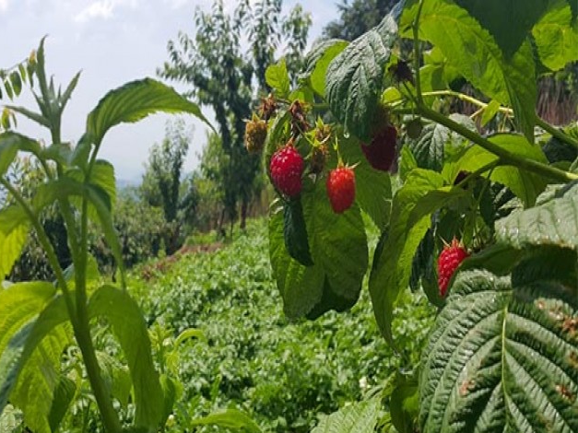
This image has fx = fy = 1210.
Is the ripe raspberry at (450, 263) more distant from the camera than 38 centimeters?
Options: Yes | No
Yes

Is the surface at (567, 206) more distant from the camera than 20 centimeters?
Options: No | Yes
Yes

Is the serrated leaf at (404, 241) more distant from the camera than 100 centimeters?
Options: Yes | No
No

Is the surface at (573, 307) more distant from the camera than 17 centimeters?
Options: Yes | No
Yes

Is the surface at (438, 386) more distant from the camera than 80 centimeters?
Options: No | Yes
No

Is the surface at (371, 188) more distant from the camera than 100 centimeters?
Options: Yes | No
No

